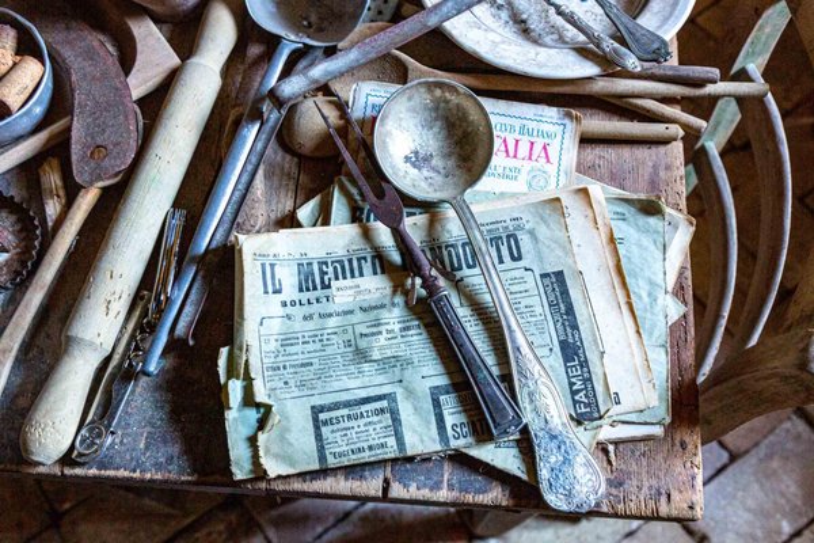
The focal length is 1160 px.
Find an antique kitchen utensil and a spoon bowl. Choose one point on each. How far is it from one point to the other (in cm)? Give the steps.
Antique kitchen utensil: at (442, 170), depth ≈ 84.9 cm
Spoon bowl: at (434, 140), depth ≈ 85.9 cm
Gap in the image plane ≈ 2.4 cm
Depth gap = 85.9 - 84.9 = 1.0 cm
Straight-line distance = √(gap in the image plane² + depth gap²) = √(2.4² + 1.0²) = 2.6 cm
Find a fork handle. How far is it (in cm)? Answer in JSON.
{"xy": [478, 371], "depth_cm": 79.6}
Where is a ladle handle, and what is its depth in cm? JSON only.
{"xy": [539, 398], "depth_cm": 79.2}
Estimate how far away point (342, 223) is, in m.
0.842
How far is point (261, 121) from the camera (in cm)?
84.9
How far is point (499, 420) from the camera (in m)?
0.785
